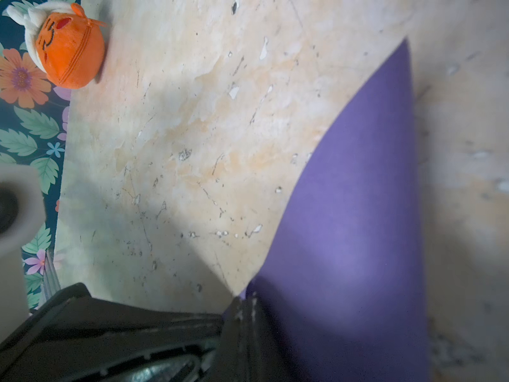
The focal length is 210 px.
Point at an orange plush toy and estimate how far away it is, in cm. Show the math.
Position in the image: (64, 40)
Opposite edges: (29, 55), (95, 20)
Size in the image = √((95 − 29)² + (55 − 20)²) = 75 px
Actual size ≈ 9.5 cm
Distance = focal length × actual size ÷ size in the image = 210 × 9.5 ÷ 75 = 26.6 cm
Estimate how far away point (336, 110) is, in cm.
8.1
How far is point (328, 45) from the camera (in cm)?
8.4
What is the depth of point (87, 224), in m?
0.291
